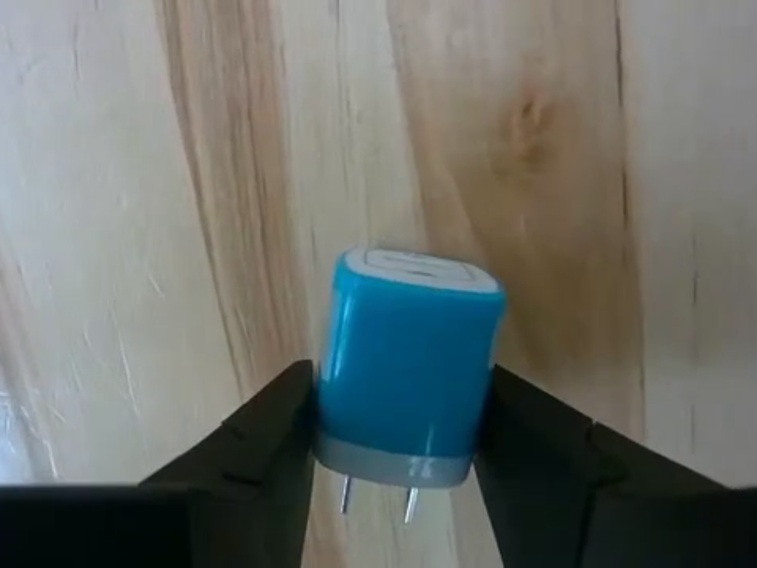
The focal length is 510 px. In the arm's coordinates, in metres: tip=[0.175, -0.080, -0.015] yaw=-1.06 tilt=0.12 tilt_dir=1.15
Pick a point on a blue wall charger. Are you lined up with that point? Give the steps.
Blue wall charger: pixel (409, 371)
Spot straight below the gripper: (395, 378)
Offset right in the picture ≈ 0.001 m
Offset up in the picture ≈ 0.014 m
Picture right, in the arm's axes = (cos(yaw), sin(yaw)) = (cos(-1.06), sin(-1.06)) = (0.489, -0.872)
Picture up, in the arm's axes = (-sin(yaw), cos(yaw)) = (0.872, 0.489)
Move = offset right · picture right + offset up · picture up = 0.001 · (0.489, -0.872) + 0.014 · (0.872, 0.489) = (0.013, 0.006) m
Goal = tip + move = (0.175, -0.080) + (0.013, 0.006) = (0.188, -0.074) m
Length of the move = √(0.013² + 0.006²) = 0.014 m
Lined up (within 0.02 m)? 0.014 < 0.02, so yes
